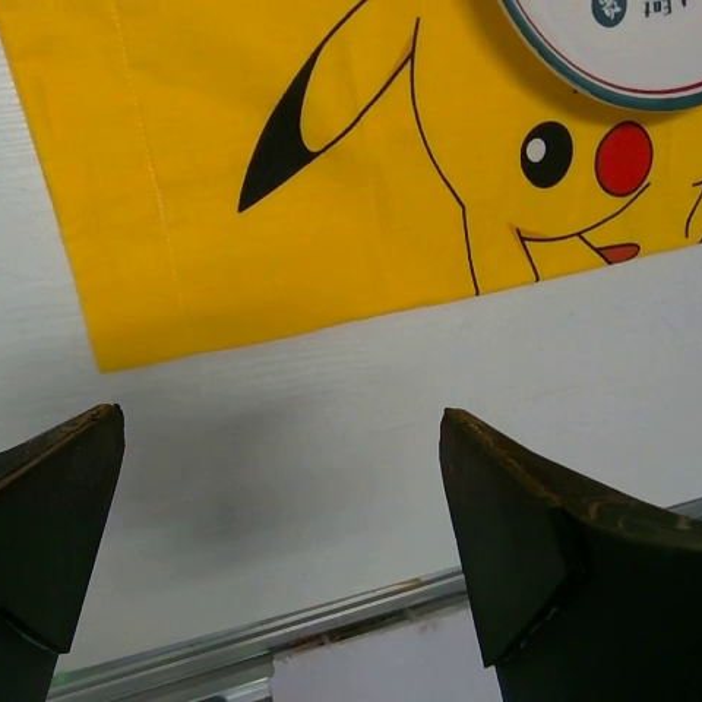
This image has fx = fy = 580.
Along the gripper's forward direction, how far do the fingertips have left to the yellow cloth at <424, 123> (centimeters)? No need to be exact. 16cm.
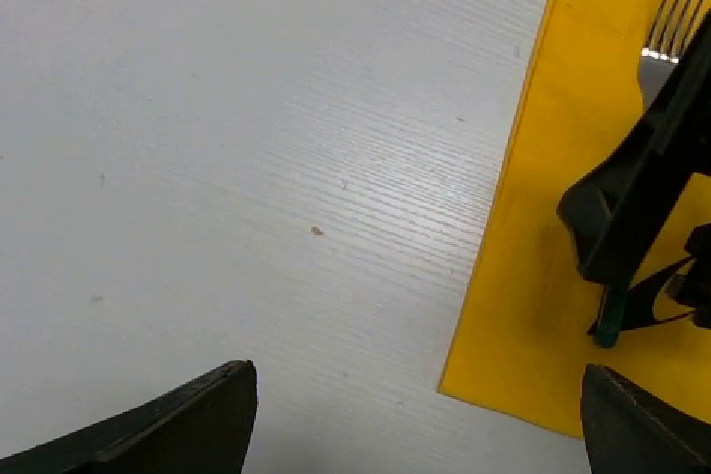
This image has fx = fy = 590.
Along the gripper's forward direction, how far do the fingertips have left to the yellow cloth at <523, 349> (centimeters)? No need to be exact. 11cm.
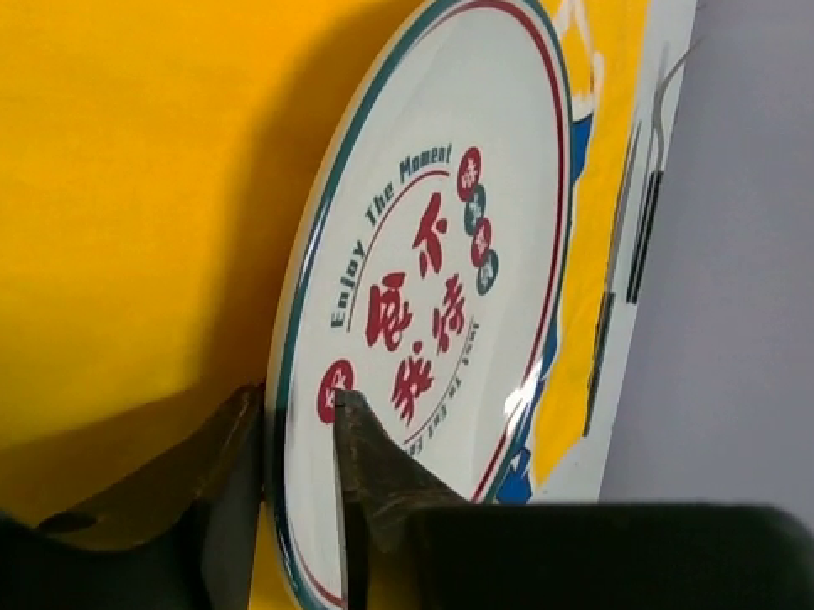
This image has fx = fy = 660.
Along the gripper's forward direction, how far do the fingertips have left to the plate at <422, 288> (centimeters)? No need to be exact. 7cm.
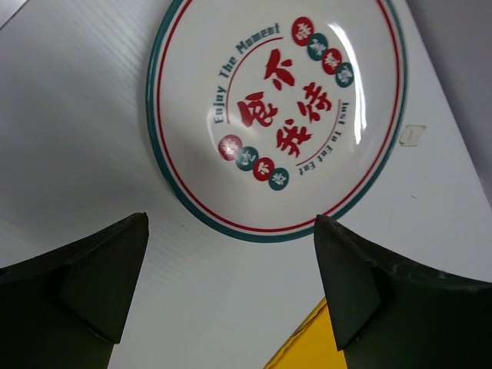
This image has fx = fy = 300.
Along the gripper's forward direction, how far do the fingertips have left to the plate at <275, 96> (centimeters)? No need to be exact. 11cm.
